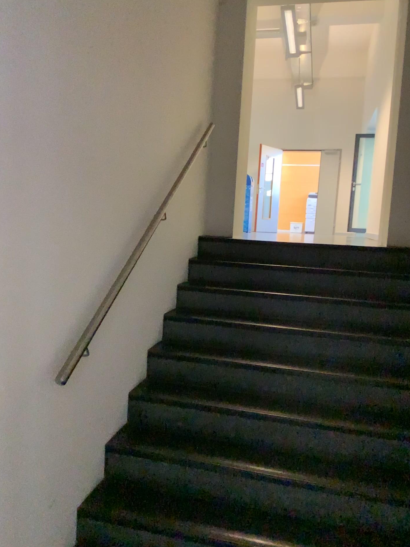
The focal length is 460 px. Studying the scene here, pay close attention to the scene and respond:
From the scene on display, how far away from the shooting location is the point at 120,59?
2.08 metres

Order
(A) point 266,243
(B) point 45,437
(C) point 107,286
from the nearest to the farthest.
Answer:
1. (B) point 45,437
2. (C) point 107,286
3. (A) point 266,243

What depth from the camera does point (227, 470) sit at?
2168mm

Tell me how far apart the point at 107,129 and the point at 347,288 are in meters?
2.01

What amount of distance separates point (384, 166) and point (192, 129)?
70.4 inches

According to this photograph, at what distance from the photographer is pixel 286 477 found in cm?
210

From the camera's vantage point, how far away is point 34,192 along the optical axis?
60.2 inches

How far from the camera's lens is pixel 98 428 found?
86.5 inches

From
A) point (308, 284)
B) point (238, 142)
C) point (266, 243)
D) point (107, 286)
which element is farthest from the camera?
point (238, 142)

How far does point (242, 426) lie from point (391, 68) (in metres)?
3.27

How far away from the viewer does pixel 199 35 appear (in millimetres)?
3359

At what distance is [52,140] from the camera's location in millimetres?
1604

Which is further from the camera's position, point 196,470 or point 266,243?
point 266,243

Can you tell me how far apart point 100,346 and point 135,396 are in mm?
573

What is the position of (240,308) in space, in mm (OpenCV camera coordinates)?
(239, 236, 3124)

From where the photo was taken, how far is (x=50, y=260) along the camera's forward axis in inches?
65.2

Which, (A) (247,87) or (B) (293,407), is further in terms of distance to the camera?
(A) (247,87)

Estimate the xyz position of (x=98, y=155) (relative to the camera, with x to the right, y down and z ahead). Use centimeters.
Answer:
(-45, -50, 195)

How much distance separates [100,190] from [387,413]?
5.86 ft

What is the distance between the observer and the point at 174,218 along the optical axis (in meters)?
3.11

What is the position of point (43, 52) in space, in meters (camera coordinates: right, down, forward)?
(-0.53, -0.73, 1.52)

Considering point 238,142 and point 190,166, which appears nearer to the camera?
point 190,166

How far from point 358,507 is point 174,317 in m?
1.57
